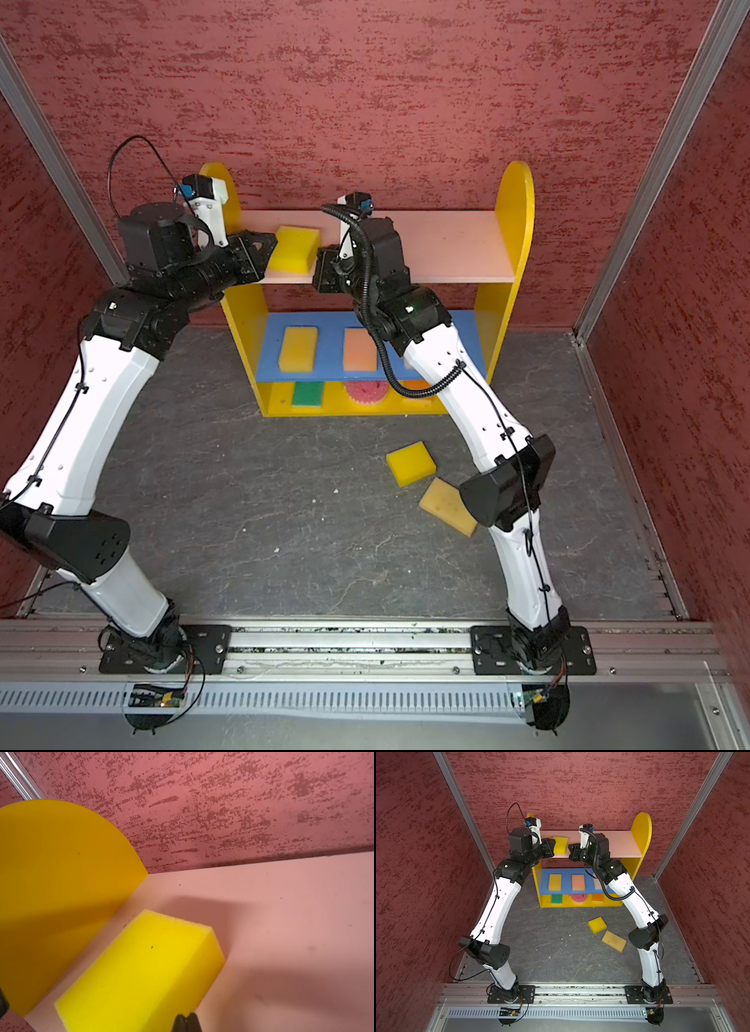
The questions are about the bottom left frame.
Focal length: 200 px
[request] How far ahead, along the approach direction, is the yellow sponge near <138, 982> from the gripper fingers (meters)? Round it.
[reply] 0.02 m from the fingertips.
[request] Would you say the yellow sponge near <138, 982> is left or right of the gripper?
[reply] Should be left.
